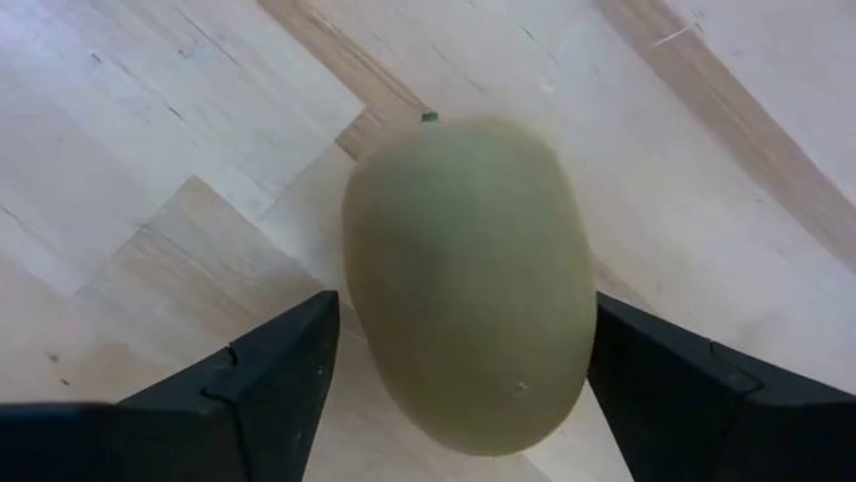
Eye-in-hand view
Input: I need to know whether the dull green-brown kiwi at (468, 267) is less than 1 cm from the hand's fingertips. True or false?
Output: False.
